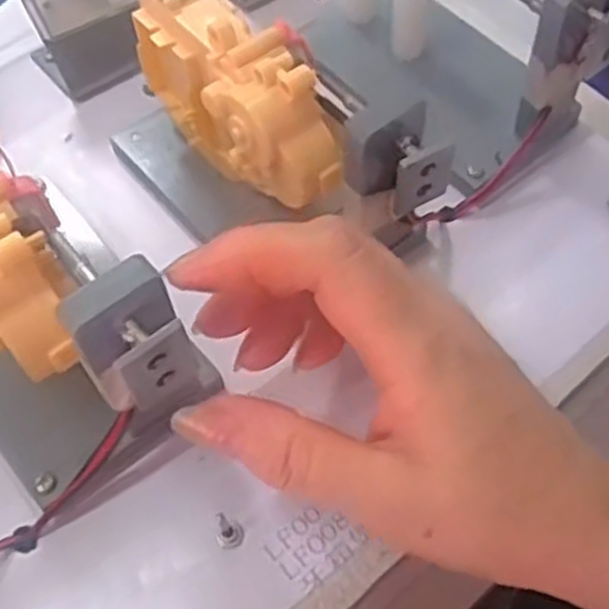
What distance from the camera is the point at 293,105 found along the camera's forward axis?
0.263 meters

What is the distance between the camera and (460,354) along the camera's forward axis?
0.222 meters

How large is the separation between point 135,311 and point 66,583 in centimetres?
9.6

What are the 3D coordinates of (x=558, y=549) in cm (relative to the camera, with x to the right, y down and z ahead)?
(7.2, 6.8, 22.6)

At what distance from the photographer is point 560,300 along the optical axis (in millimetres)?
310

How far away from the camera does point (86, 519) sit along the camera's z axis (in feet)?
0.902

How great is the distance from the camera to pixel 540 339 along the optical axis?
303mm

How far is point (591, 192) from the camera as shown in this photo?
332 mm

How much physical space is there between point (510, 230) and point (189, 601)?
7.19 inches

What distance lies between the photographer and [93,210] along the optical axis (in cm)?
34.2

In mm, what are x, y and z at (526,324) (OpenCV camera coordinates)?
(86, 7, 307)

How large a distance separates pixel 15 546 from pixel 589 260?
22.8 cm

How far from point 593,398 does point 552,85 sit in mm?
128

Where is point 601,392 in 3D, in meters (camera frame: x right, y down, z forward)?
(0.124, 0.036, 0.328)

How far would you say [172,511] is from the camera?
0.903 ft

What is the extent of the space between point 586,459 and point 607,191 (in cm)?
13.8

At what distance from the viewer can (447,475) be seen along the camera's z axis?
222 mm
